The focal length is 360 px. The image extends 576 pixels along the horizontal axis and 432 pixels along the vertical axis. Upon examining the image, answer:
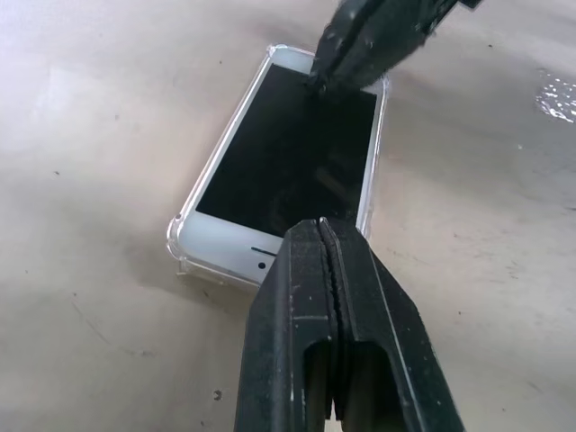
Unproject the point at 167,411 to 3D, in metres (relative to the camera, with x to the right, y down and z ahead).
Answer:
(-0.030, 0.048, 0.087)

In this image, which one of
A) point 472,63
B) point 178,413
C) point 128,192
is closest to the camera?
point 178,413

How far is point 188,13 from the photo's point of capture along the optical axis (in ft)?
0.563

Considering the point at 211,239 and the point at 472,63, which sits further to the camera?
the point at 472,63

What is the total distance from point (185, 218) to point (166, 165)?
0.031 meters

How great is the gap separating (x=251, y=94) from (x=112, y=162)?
0.058m

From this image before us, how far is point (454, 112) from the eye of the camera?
0.530 feet

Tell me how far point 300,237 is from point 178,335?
4.4 centimetres

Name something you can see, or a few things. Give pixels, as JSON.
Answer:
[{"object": "clear plastic phone case", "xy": [177, 245]}]

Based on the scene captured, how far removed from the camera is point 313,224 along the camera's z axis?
0.096 m

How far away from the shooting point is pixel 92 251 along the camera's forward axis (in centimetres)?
10.5

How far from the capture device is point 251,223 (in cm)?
10.7

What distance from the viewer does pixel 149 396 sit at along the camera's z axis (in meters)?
0.088

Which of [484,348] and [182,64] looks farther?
[182,64]

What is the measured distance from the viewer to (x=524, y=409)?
0.097 m

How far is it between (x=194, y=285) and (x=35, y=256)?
0.047 meters

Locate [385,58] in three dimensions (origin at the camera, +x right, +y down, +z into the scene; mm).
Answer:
(37, -59, 132)

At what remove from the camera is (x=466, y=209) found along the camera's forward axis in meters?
0.132
